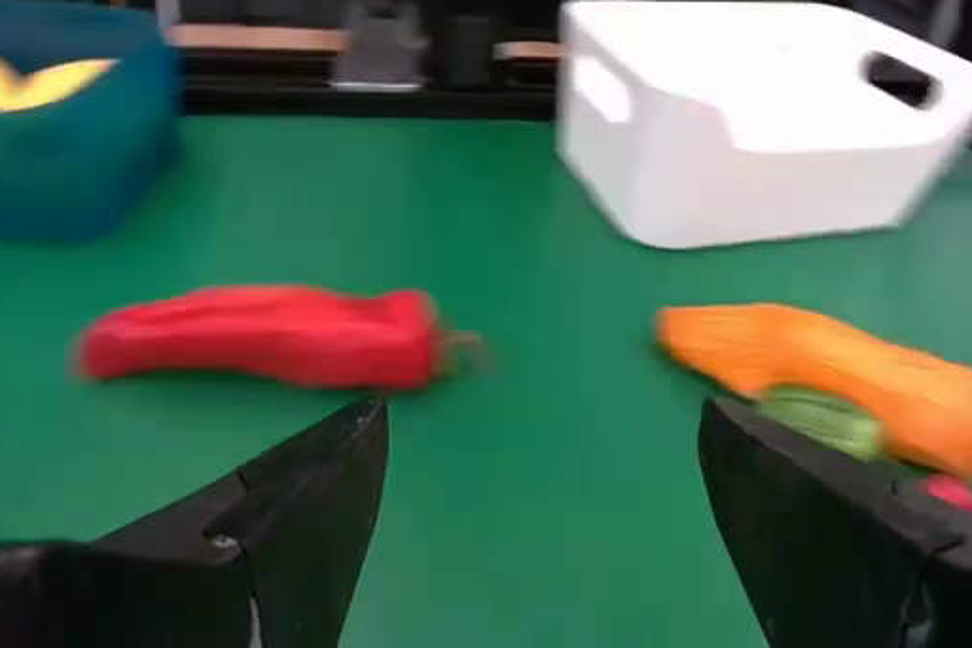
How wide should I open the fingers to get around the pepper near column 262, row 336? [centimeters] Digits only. 3.1
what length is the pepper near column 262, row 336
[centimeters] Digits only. 13.8
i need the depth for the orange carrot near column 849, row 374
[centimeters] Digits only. 21.4
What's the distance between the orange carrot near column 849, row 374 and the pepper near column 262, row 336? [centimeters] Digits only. 20.2
